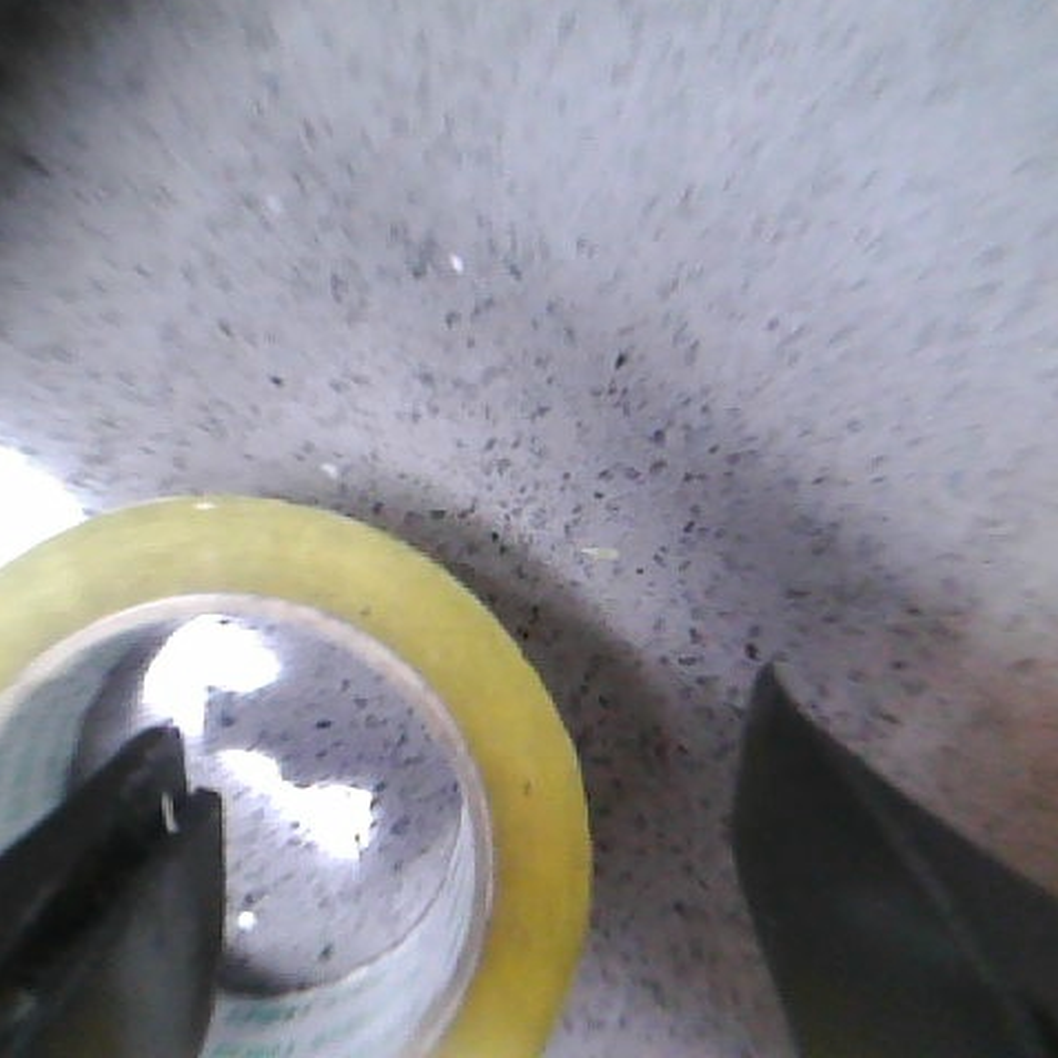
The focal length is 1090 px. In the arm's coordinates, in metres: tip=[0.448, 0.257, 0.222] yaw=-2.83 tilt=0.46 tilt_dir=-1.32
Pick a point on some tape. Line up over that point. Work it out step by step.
Tape: at (238, 546)
Going straight down, the gripper lands at: (466, 746)
Error right in the picture ≈ -0.034 m
Error up in the picture ≈ 0.030 m
Picture right, in the arm's axes = (cos(yaw), sin(yaw)) = (cos(-2.83), sin(-2.83)) = (-0.952, -0.307)
Picture up, in the arm's axes = (-sin(yaw), cos(yaw)) = (0.307, -0.952)
Move = error right · picture right + error up · picture up = -0.034 · (-0.952, -0.307) + 0.030 · (0.307, -0.952) = (0.042, -0.018) m
Goal = tip + move = (0.448, 0.257) + (0.042, -0.018) = (0.490, 0.239) m
Distance to move = √(0.042² + (-0.018)²) = 0.046 m
Already lined up (within 0.02 m)? 0.046 ≥ 0.02, so no
